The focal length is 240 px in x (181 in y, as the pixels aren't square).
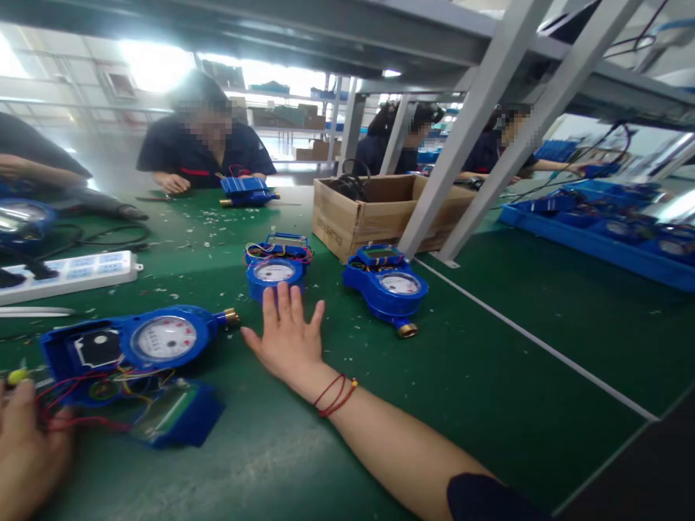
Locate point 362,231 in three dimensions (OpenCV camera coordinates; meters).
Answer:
(0.028, -0.077, 0.485)

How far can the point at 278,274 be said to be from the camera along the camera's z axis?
37.4 centimetres

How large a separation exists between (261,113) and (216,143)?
11.919 ft

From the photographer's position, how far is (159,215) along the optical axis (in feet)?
2.182

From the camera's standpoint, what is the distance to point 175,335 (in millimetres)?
259

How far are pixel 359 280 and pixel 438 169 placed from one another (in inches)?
10.57

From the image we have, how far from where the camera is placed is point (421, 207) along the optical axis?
0.455m

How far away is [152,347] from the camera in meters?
0.248

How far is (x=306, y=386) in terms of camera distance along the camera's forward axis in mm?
263

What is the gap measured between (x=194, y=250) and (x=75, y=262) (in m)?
0.200

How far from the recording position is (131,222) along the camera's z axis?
0.580 metres

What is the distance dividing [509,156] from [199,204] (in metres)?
0.843

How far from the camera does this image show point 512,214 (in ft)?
2.985

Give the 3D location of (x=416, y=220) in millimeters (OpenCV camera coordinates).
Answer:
(128, -101, 472)

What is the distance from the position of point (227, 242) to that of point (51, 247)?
35.2cm

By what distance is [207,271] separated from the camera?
0.473 m

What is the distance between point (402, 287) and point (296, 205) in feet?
2.187

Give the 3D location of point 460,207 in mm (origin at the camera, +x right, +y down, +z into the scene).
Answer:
(262, -164, 593)
